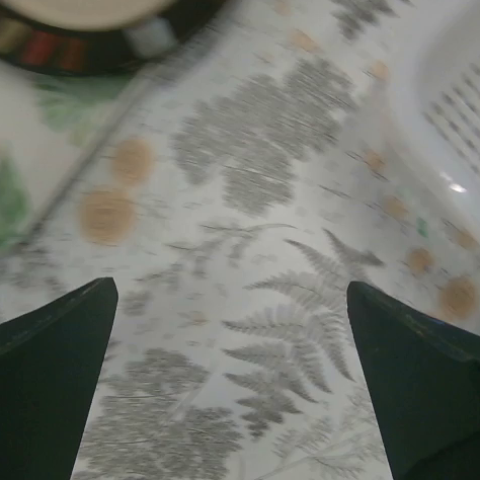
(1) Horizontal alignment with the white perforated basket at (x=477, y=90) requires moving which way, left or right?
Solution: Right.
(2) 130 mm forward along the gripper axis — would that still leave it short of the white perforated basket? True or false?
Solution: True.
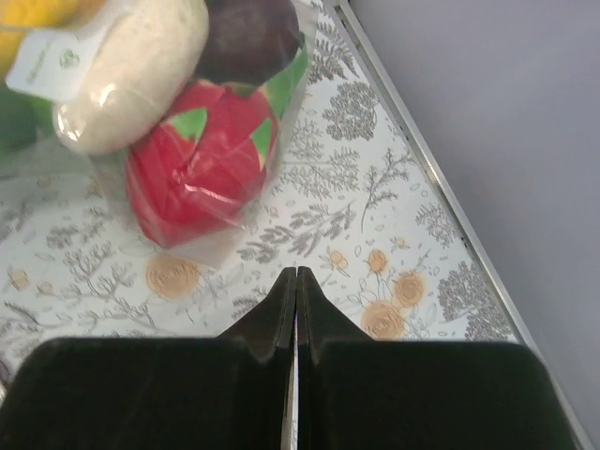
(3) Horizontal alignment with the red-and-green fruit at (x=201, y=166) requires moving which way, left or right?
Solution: Left.
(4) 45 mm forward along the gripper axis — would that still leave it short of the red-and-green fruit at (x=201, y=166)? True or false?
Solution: True.
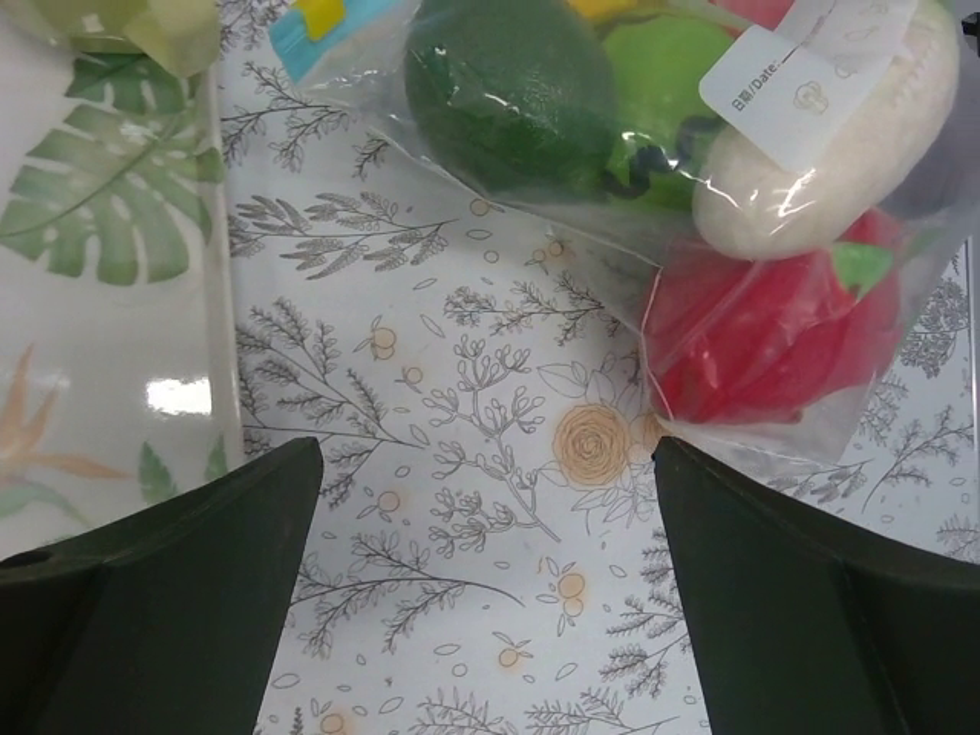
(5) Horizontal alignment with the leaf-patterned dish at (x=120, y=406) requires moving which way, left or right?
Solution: Left.
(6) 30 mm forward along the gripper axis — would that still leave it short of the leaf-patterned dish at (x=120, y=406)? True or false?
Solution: True.
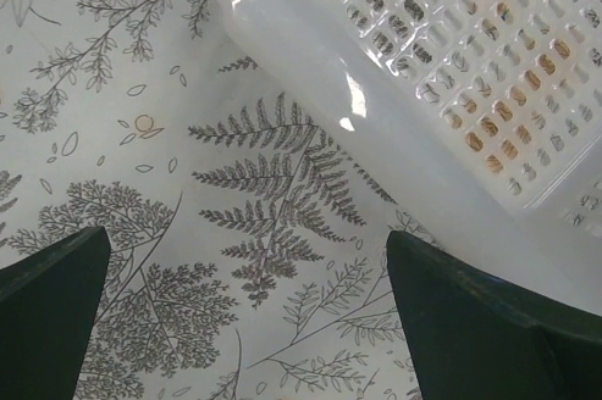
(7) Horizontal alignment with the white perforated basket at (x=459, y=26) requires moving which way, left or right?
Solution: Right.
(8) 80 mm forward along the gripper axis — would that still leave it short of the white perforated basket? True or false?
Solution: True.
